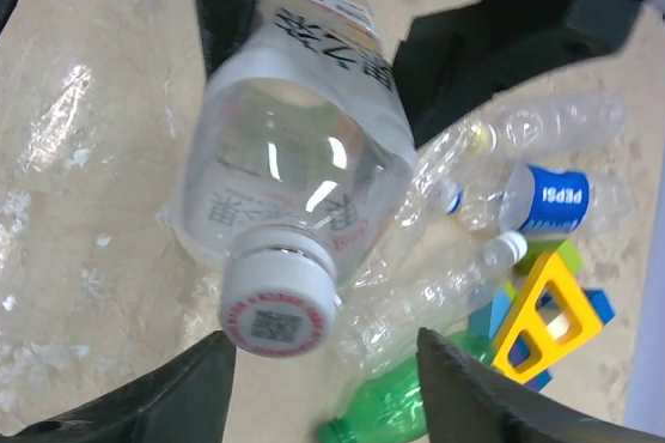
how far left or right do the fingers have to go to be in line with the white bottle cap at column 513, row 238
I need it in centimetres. 17.5cm right, roughly.
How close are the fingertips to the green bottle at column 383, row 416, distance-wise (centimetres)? Approximately 23.1cm.
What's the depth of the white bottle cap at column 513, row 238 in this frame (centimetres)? Looks like 43.9cm.
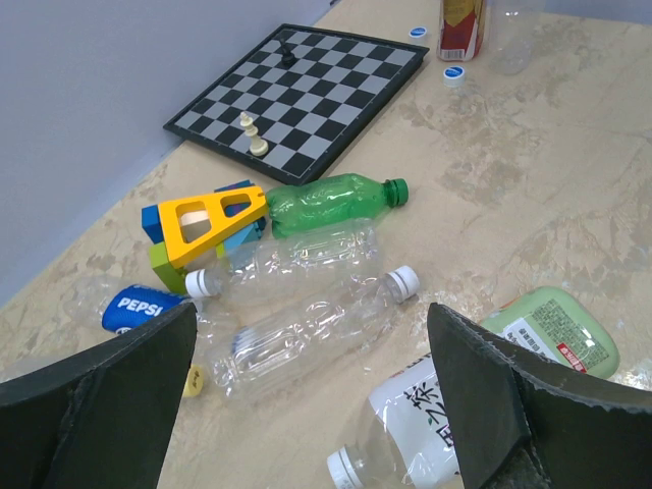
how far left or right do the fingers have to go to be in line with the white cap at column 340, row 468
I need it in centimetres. 1.4cm right, roughly.
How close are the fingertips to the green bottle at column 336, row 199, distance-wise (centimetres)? Approximately 29.6cm.
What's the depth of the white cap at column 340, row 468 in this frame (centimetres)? Looks like 29.0cm.
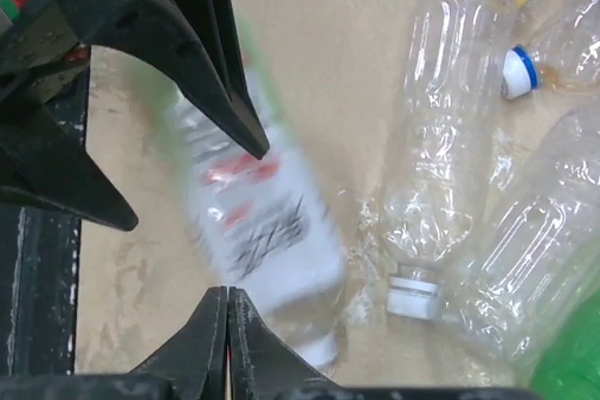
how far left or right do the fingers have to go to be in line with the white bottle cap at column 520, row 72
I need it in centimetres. 18.3cm right, roughly.
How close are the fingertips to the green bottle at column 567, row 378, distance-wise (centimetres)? Approximately 19.2cm.
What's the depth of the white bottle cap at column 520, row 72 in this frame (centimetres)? Looks like 29.2cm.
